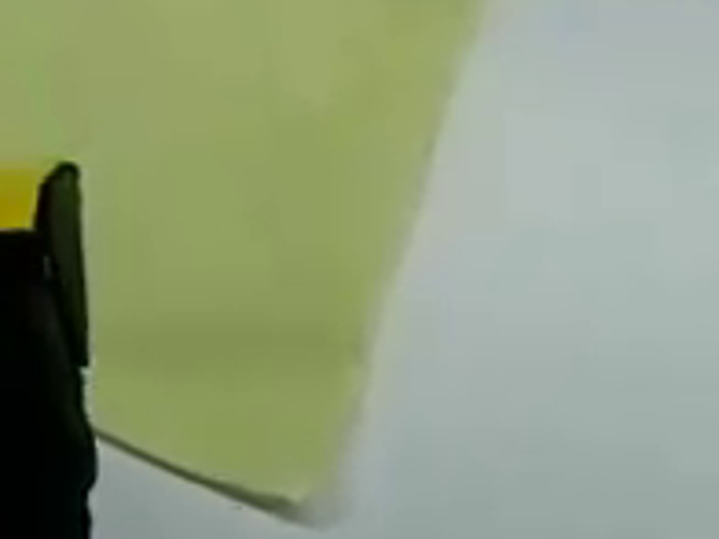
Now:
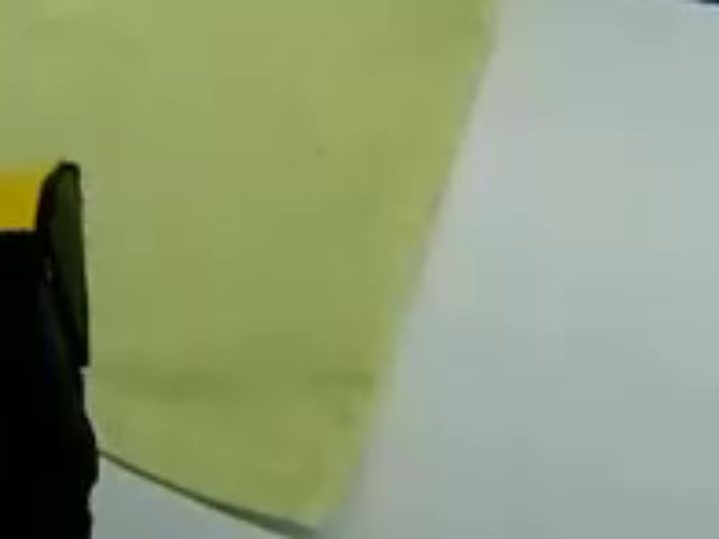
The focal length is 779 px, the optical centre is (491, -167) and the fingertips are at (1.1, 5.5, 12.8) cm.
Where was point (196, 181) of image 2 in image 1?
[183, 148]
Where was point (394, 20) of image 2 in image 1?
out of view
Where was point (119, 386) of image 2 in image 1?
[106, 364]
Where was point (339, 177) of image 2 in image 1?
[326, 146]
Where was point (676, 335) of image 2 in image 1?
[666, 310]
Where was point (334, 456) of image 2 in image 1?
[320, 430]
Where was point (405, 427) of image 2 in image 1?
[392, 399]
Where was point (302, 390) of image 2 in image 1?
[287, 363]
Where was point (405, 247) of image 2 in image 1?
[392, 217]
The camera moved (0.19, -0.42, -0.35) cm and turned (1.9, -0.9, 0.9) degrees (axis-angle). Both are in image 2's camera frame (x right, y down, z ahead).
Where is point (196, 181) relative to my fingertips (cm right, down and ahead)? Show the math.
In image 1: (183, 148)
Lens distortion: too large to triangulate
Depth: about 25.4 cm
Right of the camera: about -11.0 cm
Down from the camera: about 13.0 cm
Offset = (right, down, depth) - fingertips = (-11.0, 13.0, 25.4) - (1.1, 5.5, 12.8) = (-12.1, 7.5, 12.6) cm
If I closed now, would that point be between the fingertips? no
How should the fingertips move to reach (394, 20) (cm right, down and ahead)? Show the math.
In image 1: out of view, so can't triangulate
Depth: about 30.4 cm
Right of the camera: about -3.9 cm
Down from the camera: about 7.5 cm
Offset = (right, down, depth) - fingertips = (-3.9, 7.5, 30.4) - (1.1, 5.5, 12.8) = (-5.0, 2.0, 17.6) cm
If I closed now, would that point be between the fingertips? no
